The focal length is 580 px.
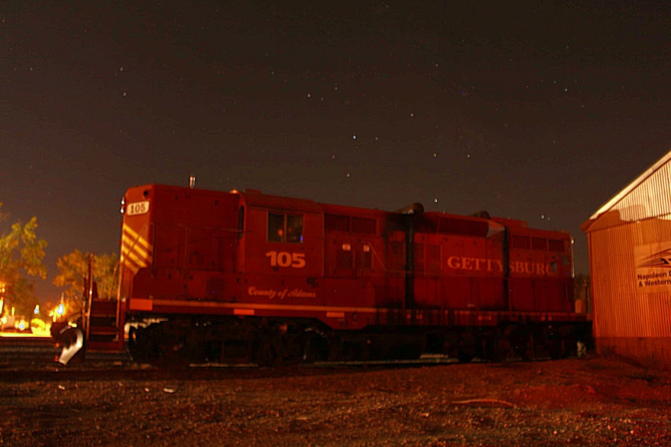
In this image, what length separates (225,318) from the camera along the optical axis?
12.4 m

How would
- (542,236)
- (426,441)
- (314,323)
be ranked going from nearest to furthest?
1. (426,441)
2. (314,323)
3. (542,236)

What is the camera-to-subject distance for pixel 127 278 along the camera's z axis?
39.4ft

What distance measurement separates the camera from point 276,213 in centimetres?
1302

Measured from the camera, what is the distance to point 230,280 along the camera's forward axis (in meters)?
12.4

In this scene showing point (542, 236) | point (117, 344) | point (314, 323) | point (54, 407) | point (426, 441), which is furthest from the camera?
point (542, 236)

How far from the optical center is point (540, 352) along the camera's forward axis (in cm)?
1672

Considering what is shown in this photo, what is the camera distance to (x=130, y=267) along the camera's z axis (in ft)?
40.2

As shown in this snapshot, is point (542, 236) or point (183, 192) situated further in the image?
point (542, 236)

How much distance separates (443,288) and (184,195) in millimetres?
7140

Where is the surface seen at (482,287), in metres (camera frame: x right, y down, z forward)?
(4.07, 1.76, 16.05)

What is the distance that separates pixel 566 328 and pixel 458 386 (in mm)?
8552

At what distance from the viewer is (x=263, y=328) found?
12.7 meters

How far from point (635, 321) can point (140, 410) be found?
41.4 feet

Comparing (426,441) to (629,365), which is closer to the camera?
(426,441)

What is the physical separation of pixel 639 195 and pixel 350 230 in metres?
7.42

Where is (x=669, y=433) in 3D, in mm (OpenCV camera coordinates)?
(3558, 2234, 6180)

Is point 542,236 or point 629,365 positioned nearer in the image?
point 629,365

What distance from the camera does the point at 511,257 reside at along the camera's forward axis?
16.8 meters

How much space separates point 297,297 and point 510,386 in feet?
16.2

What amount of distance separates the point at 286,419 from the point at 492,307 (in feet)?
34.5

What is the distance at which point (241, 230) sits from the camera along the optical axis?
12.8 metres

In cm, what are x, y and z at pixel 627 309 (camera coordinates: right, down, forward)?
(757, 223, 1505)
